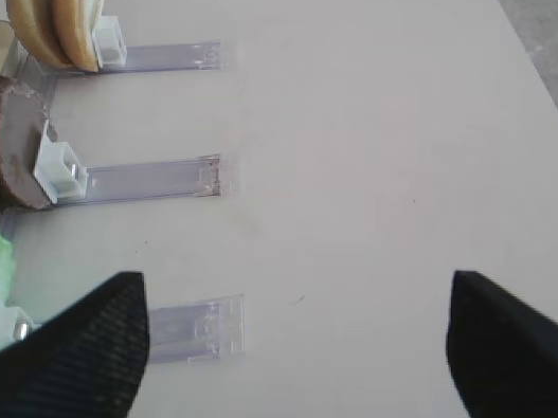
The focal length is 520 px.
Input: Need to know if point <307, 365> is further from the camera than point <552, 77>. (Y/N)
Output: N
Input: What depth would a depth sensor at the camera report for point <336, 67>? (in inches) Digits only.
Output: 19.1
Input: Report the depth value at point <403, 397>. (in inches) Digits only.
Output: 12.1
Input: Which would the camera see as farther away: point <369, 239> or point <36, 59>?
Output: point <36, 59>
